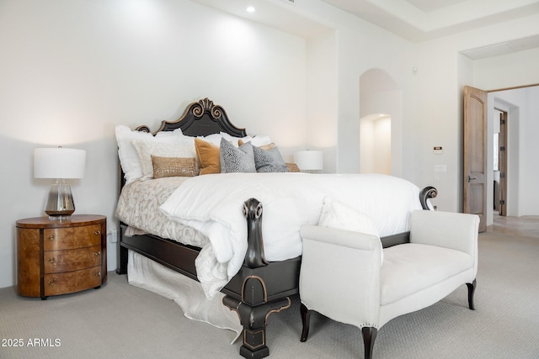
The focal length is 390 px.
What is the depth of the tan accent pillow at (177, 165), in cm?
337.7
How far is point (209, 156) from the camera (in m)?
3.547
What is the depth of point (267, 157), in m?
3.608
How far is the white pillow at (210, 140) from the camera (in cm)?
408.2
